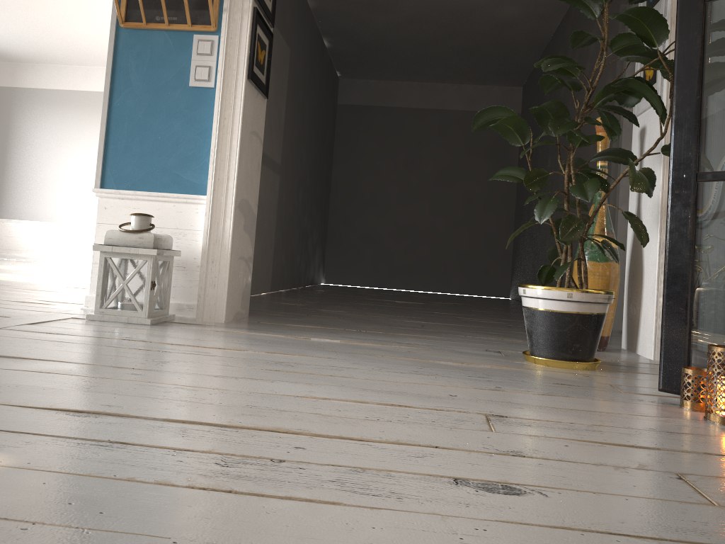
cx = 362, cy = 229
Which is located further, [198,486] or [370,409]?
[370,409]

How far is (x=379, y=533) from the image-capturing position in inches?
30.2

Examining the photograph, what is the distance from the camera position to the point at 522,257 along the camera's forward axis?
787cm

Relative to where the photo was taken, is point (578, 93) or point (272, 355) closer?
point (272, 355)

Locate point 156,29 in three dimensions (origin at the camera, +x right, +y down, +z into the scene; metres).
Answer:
(-1.02, -0.99, 3.09)

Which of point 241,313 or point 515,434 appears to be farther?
point 241,313

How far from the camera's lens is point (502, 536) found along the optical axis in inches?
30.8

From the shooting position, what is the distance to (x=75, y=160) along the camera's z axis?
30.9ft

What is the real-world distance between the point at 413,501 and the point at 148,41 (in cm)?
281

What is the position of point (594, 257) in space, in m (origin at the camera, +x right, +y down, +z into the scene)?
(1.09, 0.13, 2.93)

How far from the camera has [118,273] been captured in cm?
270

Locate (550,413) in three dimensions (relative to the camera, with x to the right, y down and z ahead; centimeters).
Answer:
(46, 45, 152)

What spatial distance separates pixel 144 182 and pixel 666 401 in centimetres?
242

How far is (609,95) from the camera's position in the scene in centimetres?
239

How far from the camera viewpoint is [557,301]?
229cm

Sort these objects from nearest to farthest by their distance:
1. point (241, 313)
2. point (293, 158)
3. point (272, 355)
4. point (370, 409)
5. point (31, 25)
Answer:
1. point (370, 409)
2. point (272, 355)
3. point (241, 313)
4. point (293, 158)
5. point (31, 25)

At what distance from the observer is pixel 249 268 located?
131 inches

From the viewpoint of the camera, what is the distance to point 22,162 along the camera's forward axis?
9.50 m

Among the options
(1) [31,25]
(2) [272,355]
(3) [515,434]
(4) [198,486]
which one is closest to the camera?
(4) [198,486]

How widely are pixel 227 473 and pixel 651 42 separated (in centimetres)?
207

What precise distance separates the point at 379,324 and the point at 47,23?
6.64 m

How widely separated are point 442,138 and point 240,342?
277 inches

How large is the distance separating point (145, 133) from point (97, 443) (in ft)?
7.49
